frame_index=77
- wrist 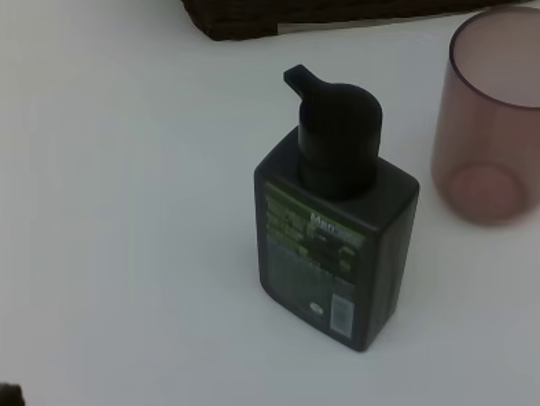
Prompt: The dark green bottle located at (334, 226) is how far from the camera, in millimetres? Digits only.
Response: 329

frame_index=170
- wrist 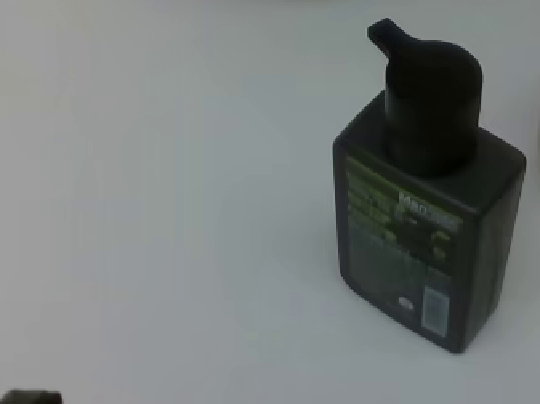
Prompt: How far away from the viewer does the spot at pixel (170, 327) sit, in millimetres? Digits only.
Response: 419

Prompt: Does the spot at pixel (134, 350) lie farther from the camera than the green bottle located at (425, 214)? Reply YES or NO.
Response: YES

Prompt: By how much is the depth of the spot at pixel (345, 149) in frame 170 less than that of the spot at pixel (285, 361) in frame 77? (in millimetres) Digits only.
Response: 63

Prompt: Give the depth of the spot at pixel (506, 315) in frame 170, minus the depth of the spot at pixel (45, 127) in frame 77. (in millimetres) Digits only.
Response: -92

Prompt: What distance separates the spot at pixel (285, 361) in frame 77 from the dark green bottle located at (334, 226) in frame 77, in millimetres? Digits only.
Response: 99

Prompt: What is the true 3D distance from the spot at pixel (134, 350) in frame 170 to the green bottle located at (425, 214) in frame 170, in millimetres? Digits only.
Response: 150

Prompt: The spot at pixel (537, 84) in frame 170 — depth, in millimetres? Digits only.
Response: 483

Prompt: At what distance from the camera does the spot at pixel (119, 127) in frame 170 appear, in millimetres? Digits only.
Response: 490

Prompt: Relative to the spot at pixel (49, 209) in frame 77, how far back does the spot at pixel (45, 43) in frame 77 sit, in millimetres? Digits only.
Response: 84

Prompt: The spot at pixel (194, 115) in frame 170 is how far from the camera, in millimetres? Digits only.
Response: 490

